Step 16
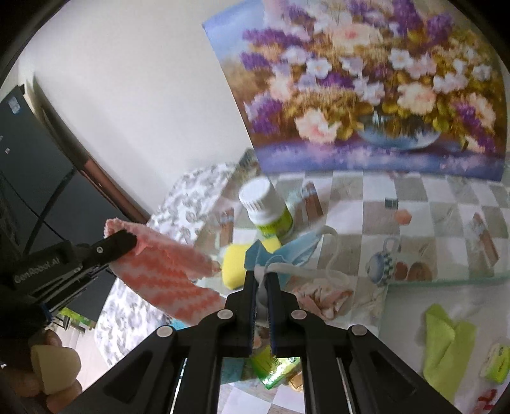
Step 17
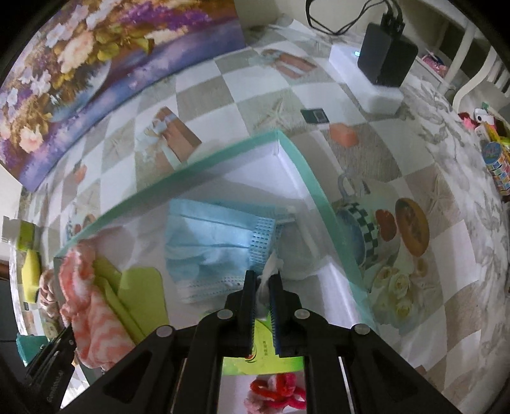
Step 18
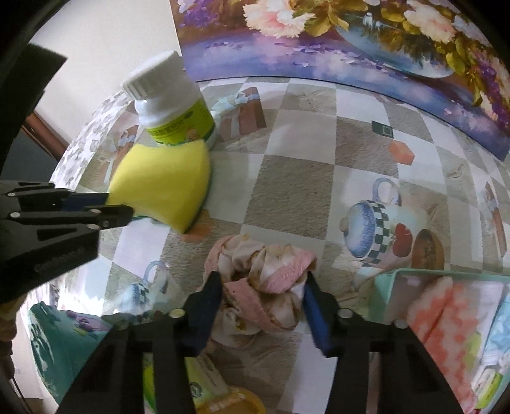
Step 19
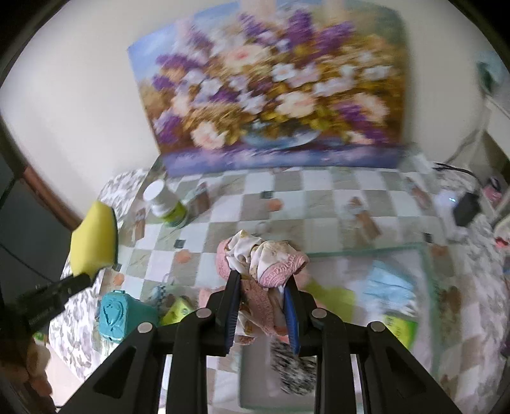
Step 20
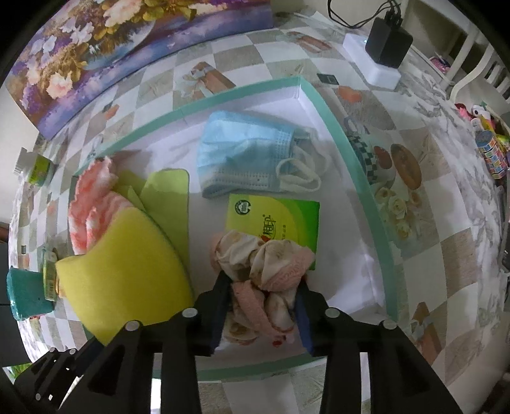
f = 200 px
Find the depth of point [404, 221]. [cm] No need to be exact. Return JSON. {"estimate_cm": 15}
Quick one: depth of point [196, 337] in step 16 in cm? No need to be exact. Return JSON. {"estimate_cm": 6}
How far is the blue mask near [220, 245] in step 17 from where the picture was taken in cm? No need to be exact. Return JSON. {"estimate_cm": 12}
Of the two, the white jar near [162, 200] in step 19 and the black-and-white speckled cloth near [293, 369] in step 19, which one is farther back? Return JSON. {"estimate": "white jar"}
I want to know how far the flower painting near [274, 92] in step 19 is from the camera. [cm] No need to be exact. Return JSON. {"estimate_cm": 32}
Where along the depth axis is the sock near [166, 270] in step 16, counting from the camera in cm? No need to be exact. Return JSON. {"estimate_cm": 12}
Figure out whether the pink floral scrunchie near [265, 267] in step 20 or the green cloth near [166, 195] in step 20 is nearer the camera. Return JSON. {"estimate": "pink floral scrunchie"}
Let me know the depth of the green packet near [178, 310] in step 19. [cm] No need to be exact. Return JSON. {"estimate_cm": 27}
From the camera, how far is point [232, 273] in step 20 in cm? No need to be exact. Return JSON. {"estimate_cm": 10}
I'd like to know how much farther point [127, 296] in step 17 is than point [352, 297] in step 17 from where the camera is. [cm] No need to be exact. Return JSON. {"estimate_cm": 2}
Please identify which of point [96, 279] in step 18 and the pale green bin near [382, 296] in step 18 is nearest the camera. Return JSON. {"estimate": "pale green bin near [382, 296] in step 18"}
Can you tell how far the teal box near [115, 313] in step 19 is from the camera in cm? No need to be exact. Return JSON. {"estimate_cm": 21}
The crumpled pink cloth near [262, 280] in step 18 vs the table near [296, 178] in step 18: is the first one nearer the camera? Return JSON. {"estimate": true}
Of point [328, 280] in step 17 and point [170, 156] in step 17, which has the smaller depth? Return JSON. {"estimate": "point [328, 280] in step 17"}
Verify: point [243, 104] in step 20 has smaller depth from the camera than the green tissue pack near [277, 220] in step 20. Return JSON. {"estimate": false}
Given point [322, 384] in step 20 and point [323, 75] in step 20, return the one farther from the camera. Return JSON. {"estimate": "point [323, 75] in step 20"}
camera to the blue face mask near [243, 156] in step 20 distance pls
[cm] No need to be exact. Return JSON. {"estimate_cm": 15}
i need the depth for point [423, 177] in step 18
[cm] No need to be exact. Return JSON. {"estimate_cm": 13}
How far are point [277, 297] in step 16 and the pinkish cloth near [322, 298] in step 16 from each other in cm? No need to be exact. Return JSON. {"estimate_cm": 16}
